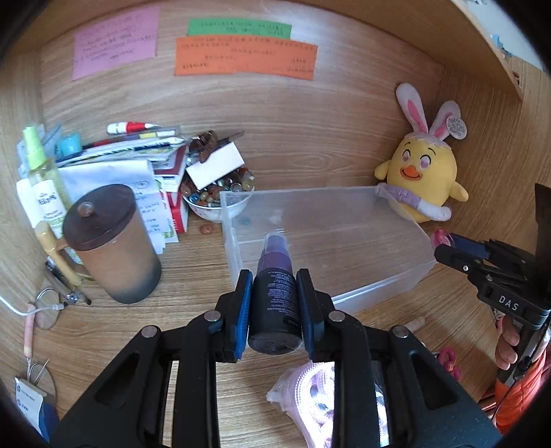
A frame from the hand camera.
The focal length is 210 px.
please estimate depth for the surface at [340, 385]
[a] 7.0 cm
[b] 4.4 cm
b
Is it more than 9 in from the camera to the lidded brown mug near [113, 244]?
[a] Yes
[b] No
b
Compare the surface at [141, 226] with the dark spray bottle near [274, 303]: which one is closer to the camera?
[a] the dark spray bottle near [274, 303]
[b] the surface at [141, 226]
a
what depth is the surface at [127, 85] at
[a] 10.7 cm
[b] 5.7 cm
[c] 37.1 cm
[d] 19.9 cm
d
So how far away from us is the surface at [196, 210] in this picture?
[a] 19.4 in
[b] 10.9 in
b
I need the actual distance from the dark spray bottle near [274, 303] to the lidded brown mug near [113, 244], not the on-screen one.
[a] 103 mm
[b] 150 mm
b
